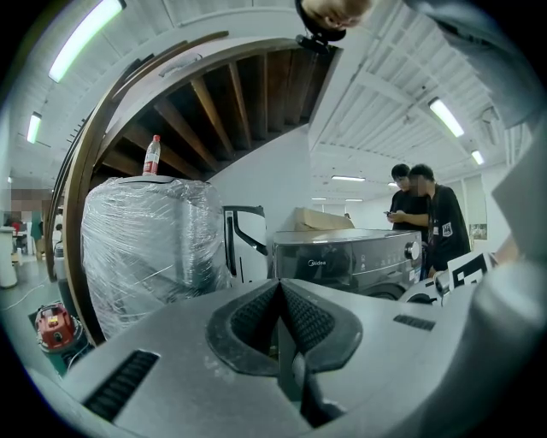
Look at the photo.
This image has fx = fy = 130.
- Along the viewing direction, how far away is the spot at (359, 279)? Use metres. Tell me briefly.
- Depth: 0.30 m.
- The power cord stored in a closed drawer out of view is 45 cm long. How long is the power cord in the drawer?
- The power cord in the drawer is 45 cm long.
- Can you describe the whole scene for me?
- A gripper with dark, textured jaws points into a bright indoor room with white walls and ceiling lights. A large object wrapped in clear plastic stands under a wooden staircase, with a dark grey appliance to its right. Two people in dark shirts stand close together on the right side.
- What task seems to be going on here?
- It isn't clear, but a gripper is being held or moved near some appliances with nothing plainly gripped in it.
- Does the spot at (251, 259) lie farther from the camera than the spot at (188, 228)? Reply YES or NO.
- YES.
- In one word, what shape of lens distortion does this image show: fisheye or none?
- Fisheye
